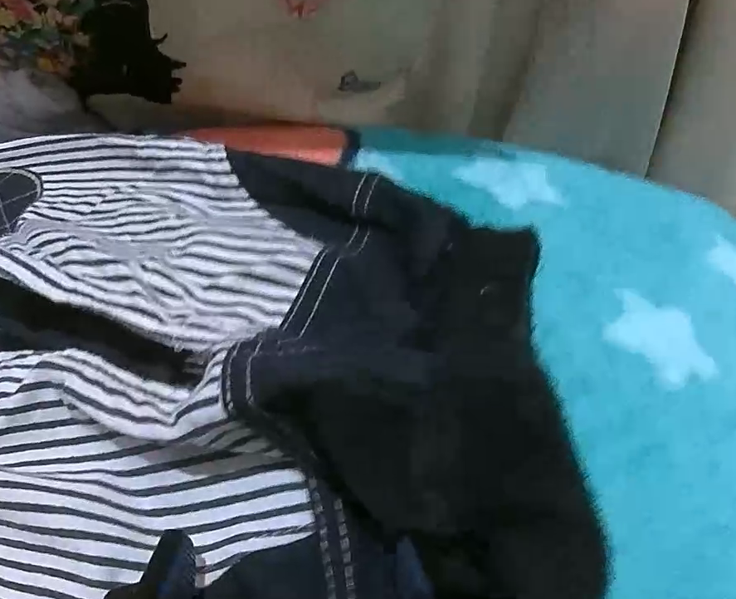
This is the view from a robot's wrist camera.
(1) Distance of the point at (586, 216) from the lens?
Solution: Approximately 25.5 cm
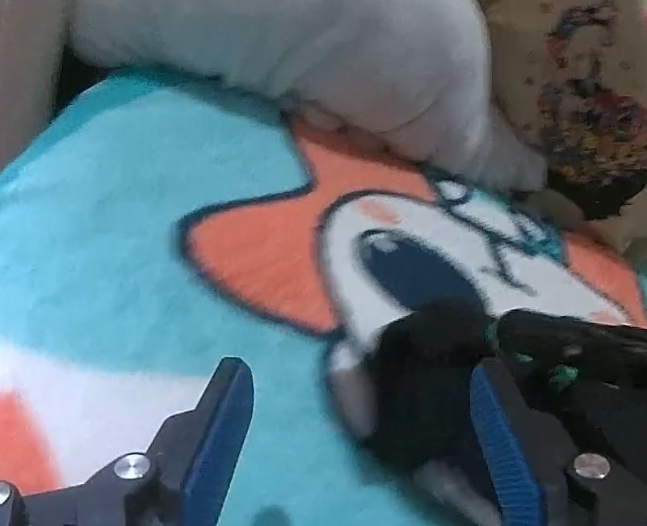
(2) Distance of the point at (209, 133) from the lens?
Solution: Approximately 34.3 cm
